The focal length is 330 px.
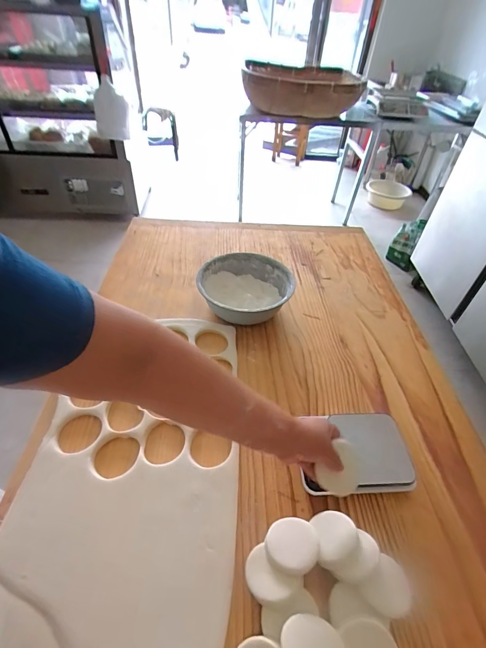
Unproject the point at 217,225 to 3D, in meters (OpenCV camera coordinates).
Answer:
(-0.081, -0.316, 1.076)

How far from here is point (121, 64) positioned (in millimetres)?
1638

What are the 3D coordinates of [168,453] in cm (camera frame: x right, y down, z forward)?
(-12.4, 21.4, 55.3)

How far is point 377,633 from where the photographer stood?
378 millimetres

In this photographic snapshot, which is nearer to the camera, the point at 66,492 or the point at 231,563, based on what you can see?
the point at 231,563

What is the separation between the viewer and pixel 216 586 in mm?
413

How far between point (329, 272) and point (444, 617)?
71.4 centimetres

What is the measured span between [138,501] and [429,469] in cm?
46.3

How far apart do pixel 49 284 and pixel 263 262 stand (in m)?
0.635

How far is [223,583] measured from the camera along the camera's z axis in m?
0.415

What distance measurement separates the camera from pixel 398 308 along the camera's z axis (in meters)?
0.834

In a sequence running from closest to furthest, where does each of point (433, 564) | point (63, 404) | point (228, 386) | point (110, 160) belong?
point (228, 386)
point (433, 564)
point (63, 404)
point (110, 160)

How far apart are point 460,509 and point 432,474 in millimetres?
57

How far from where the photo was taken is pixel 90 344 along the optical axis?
27.8 centimetres

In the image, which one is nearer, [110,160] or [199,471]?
[199,471]

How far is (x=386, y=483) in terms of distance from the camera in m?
0.494

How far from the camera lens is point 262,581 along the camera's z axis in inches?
16.27

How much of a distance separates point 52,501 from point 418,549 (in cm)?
51.1

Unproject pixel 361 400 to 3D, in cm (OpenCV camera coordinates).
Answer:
(22.0, 14.2, 62.1)

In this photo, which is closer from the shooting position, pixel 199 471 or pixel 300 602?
pixel 300 602

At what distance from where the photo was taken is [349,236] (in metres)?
1.139

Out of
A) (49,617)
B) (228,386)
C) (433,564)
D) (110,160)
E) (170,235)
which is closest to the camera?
(228,386)

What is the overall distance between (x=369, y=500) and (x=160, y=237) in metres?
0.871
